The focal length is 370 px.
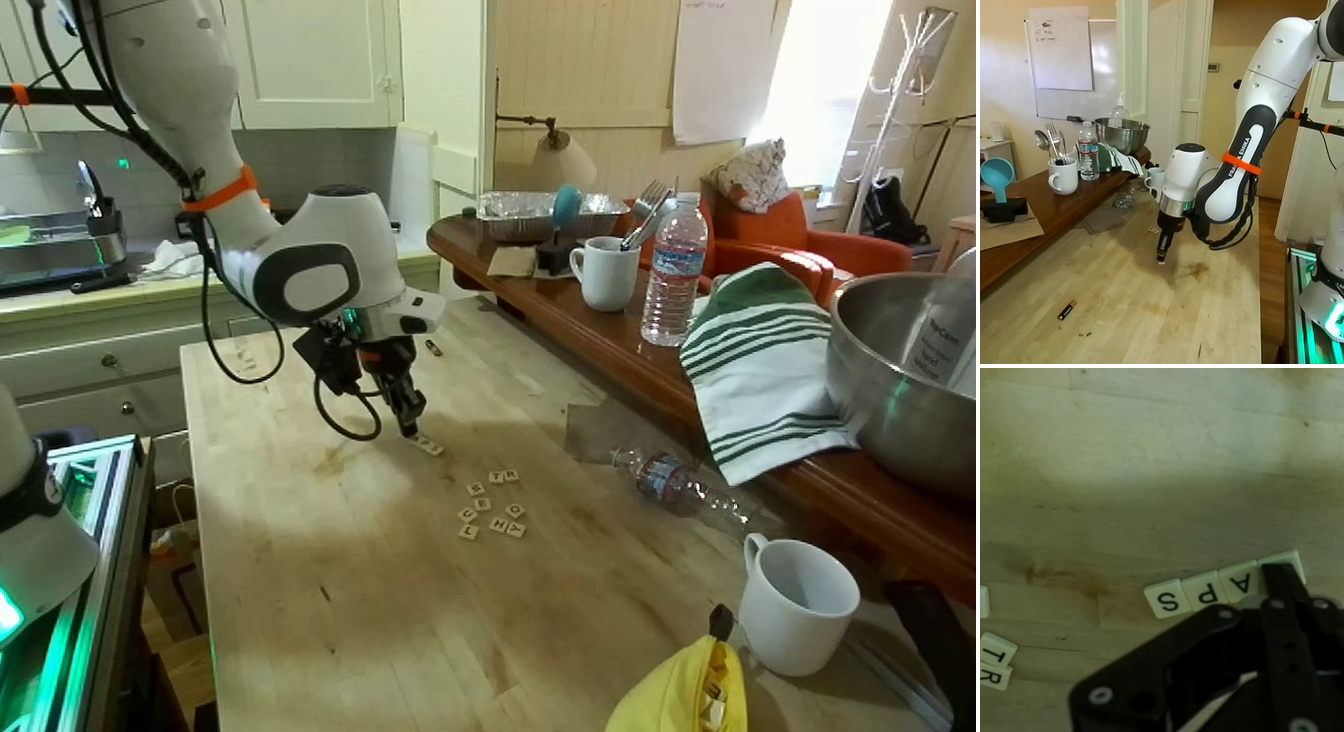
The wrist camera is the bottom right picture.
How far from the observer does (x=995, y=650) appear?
21.3cm

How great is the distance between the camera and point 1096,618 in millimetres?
199

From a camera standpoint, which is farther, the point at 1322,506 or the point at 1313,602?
the point at 1322,506

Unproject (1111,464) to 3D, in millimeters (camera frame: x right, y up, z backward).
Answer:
(-20, 35, -154)

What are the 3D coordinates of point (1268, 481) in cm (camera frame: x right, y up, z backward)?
(4.4, 2.8, -14.8)

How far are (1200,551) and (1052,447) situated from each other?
0.075 m

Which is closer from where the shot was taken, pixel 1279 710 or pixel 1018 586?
pixel 1279 710

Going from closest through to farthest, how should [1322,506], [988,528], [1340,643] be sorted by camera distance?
1. [1340,643]
2. [1322,506]
3. [988,528]

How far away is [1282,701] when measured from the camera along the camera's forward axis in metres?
0.072

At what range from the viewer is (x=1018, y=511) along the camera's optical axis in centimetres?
17.2

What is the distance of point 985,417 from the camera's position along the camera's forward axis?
5.99 inches

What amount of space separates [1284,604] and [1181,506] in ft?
0.202

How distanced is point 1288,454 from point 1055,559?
0.378 ft

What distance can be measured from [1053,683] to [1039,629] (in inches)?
1.70

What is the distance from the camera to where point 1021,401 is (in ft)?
0.482

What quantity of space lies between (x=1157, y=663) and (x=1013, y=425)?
11.0cm

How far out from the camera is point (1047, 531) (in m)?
0.175

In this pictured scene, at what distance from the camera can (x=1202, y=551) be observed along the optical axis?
0.556ft

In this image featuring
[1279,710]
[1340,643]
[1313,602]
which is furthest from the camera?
[1313,602]

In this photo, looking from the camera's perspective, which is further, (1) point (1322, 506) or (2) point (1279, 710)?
(1) point (1322, 506)

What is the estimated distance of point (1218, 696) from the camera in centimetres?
11.5

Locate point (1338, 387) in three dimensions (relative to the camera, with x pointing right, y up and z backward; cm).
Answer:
(6.3, 5.9, -12.7)

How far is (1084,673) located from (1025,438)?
0.441 ft
